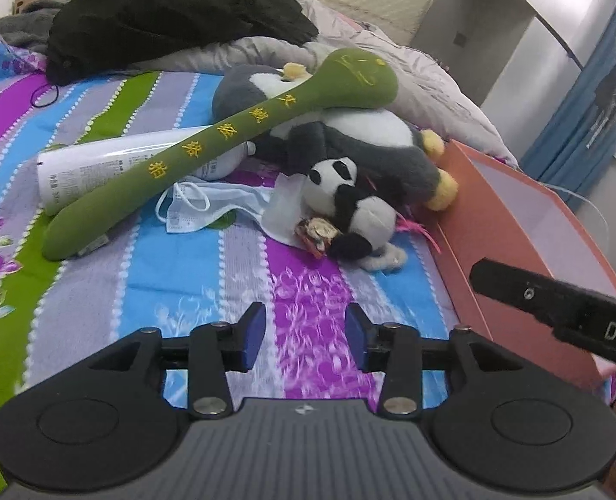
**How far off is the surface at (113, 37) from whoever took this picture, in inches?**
13.5 in

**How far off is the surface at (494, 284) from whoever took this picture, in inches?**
5.6 in

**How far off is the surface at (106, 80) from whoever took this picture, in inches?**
14.9 in

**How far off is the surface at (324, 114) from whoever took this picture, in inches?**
13.8 in

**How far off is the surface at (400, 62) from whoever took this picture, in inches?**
36.1 in

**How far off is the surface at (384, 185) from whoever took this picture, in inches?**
13.0 in

